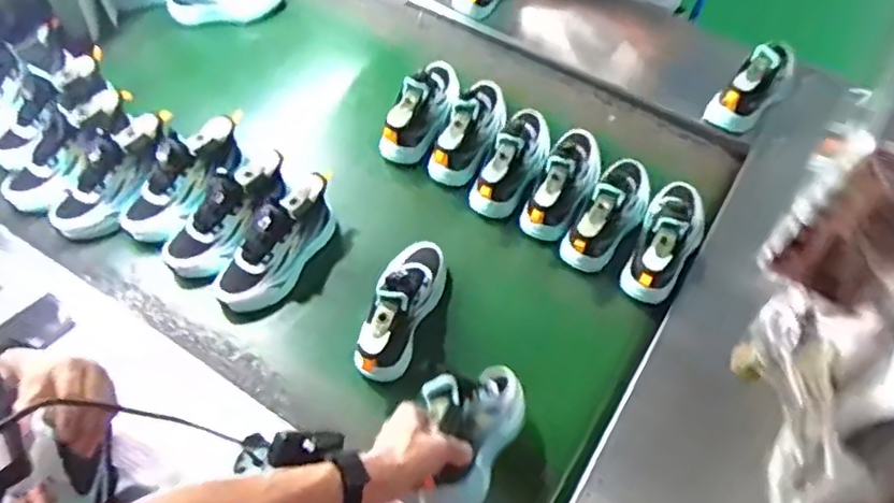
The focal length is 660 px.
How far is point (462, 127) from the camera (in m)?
1.021
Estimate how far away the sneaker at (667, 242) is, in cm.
97.6
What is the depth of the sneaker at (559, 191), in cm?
101.4
